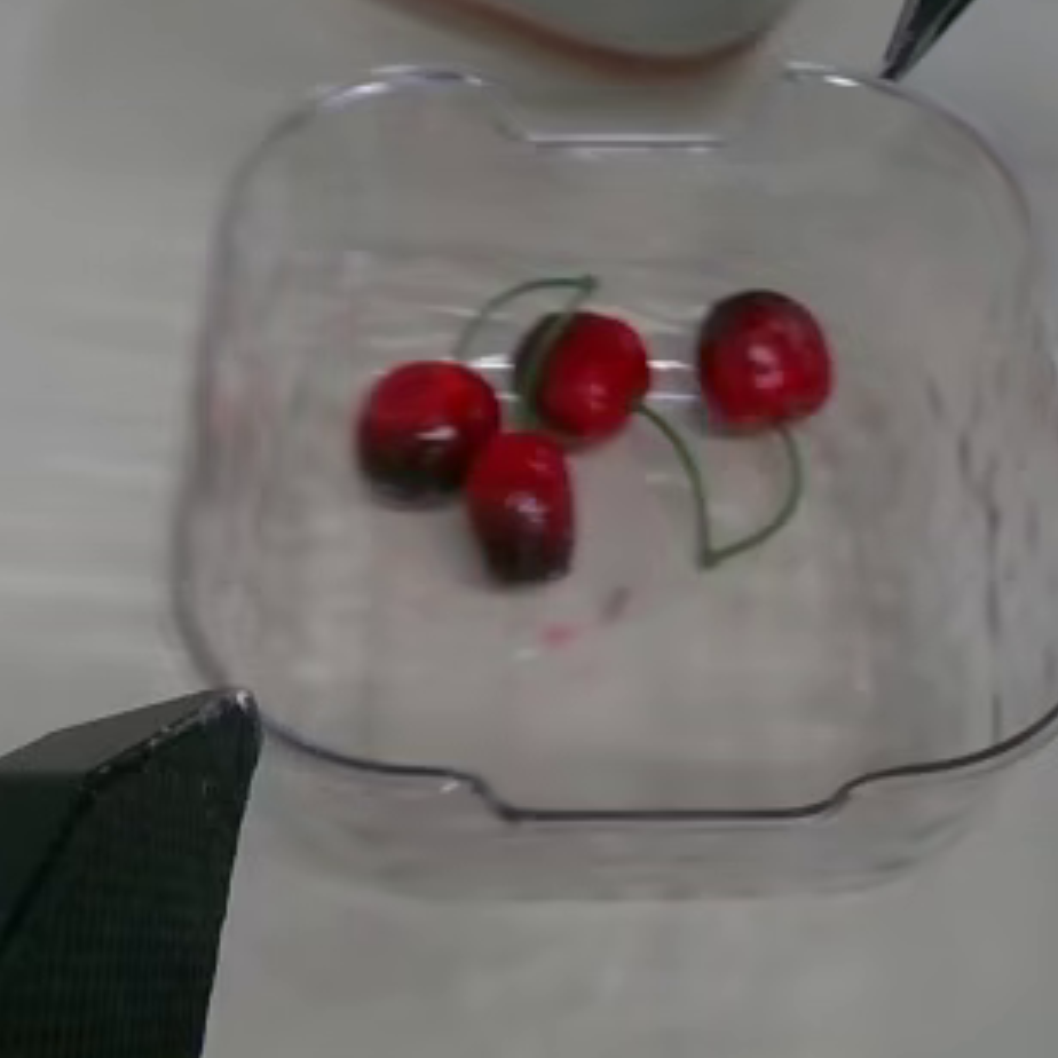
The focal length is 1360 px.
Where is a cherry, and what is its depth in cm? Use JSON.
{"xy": [427, 420], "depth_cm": 28.4}
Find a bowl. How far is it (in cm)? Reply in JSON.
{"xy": [791, 719], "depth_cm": 28.2}
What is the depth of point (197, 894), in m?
0.088
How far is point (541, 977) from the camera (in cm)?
25.4
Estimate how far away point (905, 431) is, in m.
0.318
